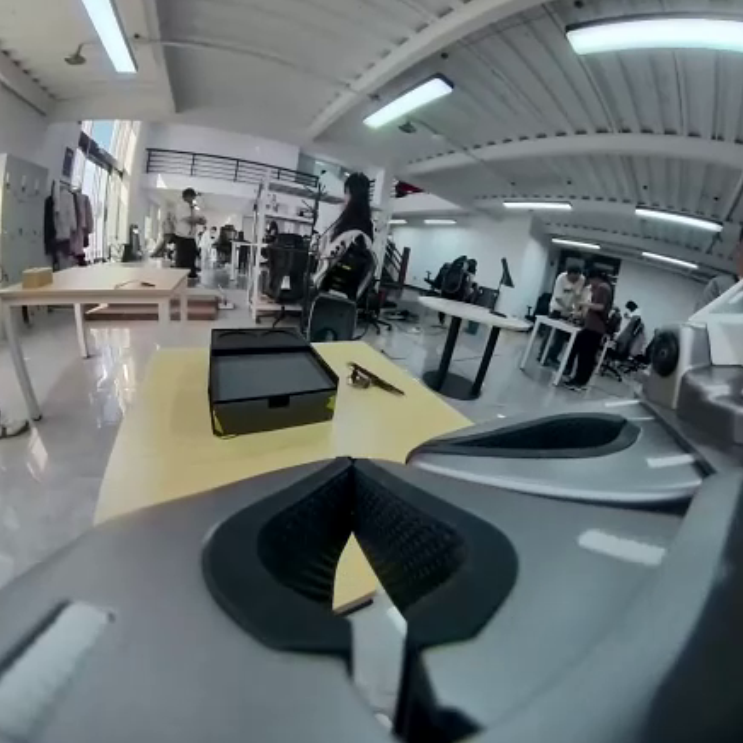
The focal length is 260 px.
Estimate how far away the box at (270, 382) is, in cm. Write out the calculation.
Real size ≈ 41.1 cm
Endpoints: (208, 382), (338, 382)
Size in pixels = 338 − 208 = 130 px
Depth = focal length × real size ÷ size in pixels = 260 × 41.1 ÷ 130 = 82.2 cm
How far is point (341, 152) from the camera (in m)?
6.246
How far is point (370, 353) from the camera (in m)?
1.443
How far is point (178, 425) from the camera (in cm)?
67.1
